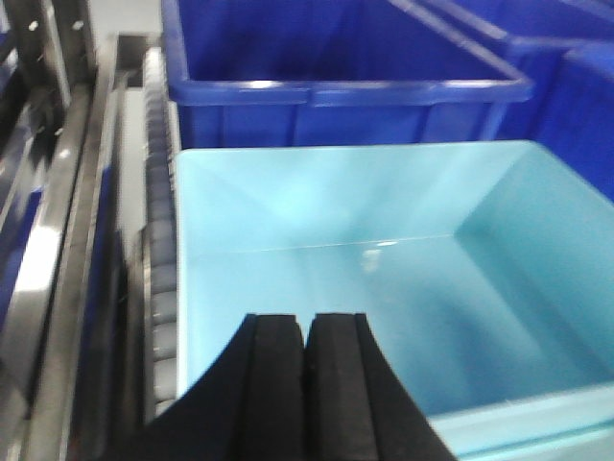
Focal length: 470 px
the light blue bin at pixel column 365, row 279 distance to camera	0.43 metres
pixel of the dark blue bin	column 337, row 58
